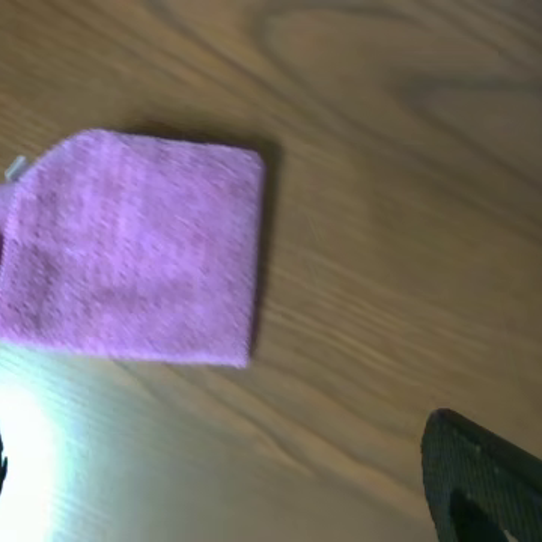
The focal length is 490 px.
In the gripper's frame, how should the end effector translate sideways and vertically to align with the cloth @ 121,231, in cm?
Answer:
left: 4.8 cm; down: 2.3 cm
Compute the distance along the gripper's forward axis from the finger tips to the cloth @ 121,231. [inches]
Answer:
7.2 in
